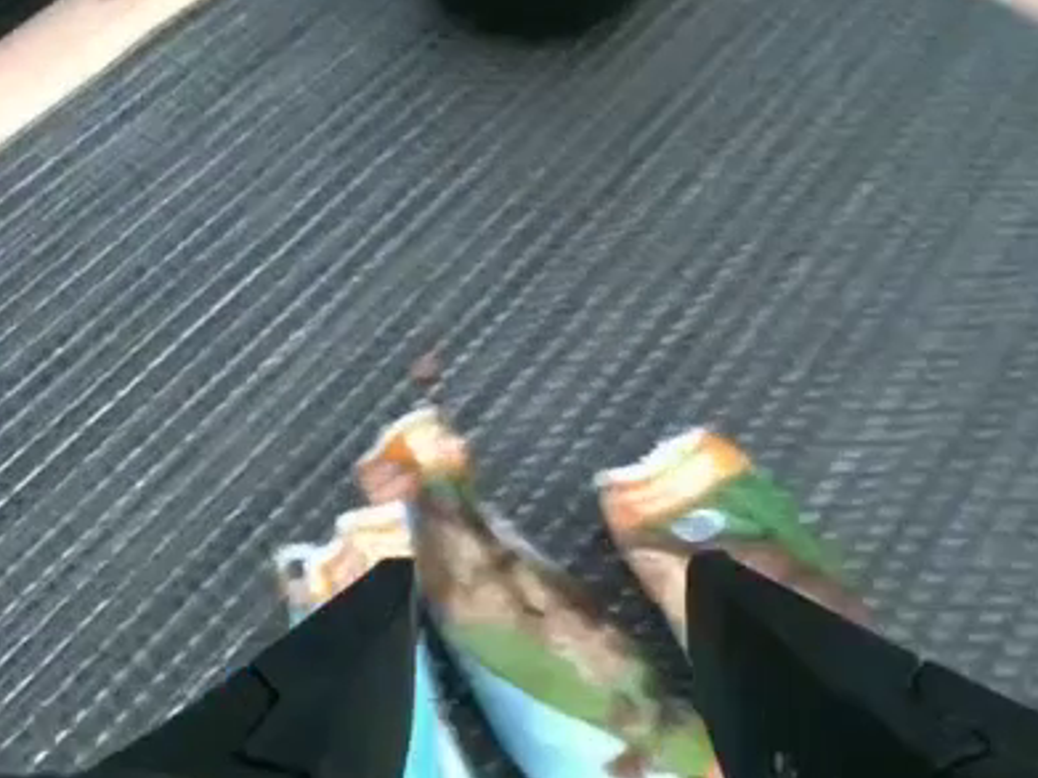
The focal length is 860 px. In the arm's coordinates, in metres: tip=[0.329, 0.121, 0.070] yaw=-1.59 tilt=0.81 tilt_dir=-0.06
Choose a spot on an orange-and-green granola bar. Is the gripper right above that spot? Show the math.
Orange-and-green granola bar: at (540, 641)
Where the gripper would land: (511, 666)
Offset right in the image: about 0.006 m
Offset up in the image: about 0.005 m
Image right, in the arm's axes = (cos(yaw), sin(yaw)) = (cos(-1.59), sin(-1.59)) = (-0.019, -1.000)
Image up, in the arm's axes = (-sin(yaw), cos(yaw)) = (1.000, -0.019)
Move = offset right * image right + offset up * image up = 0.006 * (-0.019, -1.000) + 0.005 * (1.000, -0.019) = (0.005, -0.006) m
New position = tip + move = (0.329, 0.121) + (0.005, -0.006) = (0.334, 0.115) m
Distance to move = sqrt(0.005^2 + (-0.006)^2) = 0.008 m
Lined up (within 0.02 m)? 0.008 < 0.02, so yes
